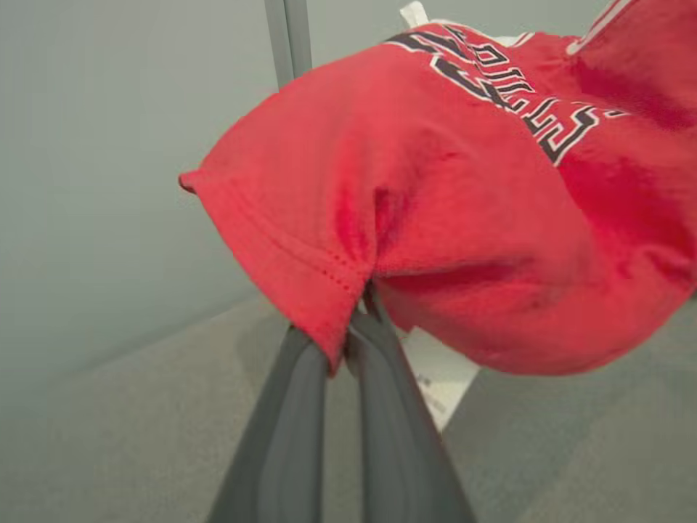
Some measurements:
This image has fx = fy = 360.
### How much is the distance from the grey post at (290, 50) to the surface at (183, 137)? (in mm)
219 millimetres

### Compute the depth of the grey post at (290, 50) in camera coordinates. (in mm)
543 millimetres

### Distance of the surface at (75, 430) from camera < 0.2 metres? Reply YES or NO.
NO

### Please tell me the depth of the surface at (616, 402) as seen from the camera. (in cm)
34.4 centimetres

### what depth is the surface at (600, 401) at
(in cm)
34.4 centimetres

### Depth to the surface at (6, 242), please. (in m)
0.454 metres

